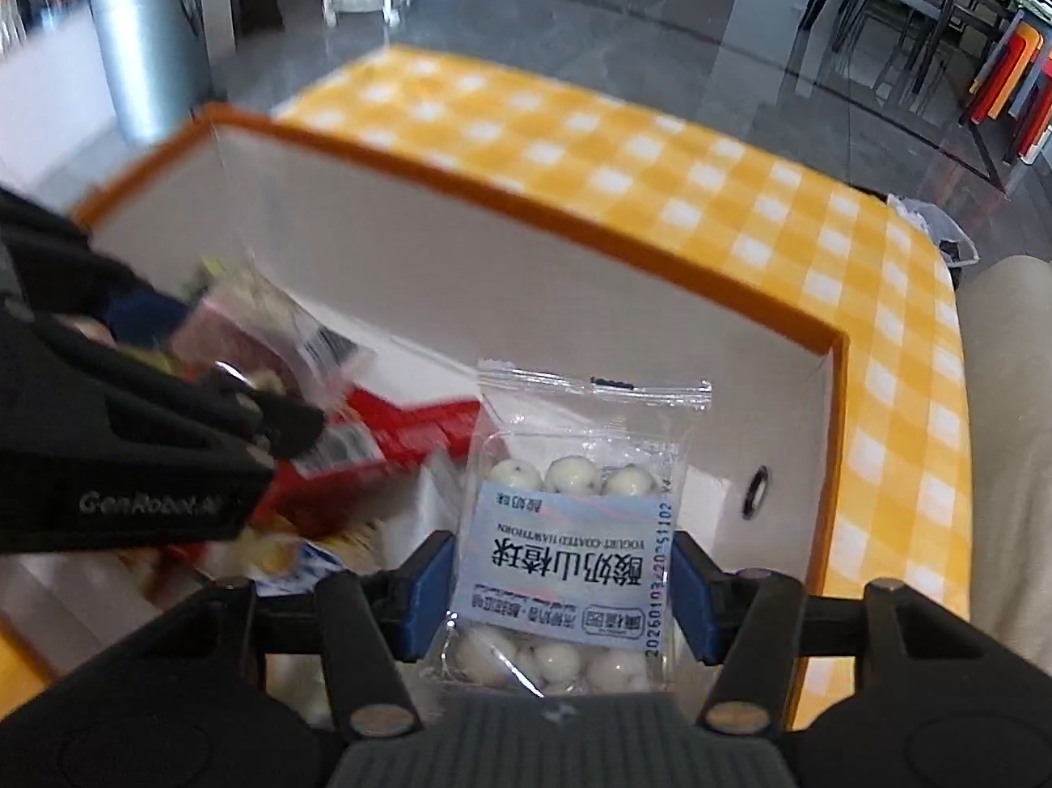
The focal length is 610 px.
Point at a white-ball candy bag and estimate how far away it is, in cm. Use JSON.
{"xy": [559, 606], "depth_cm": 12.7}
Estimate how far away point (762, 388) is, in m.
0.224
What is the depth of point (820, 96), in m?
1.653
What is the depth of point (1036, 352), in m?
0.478
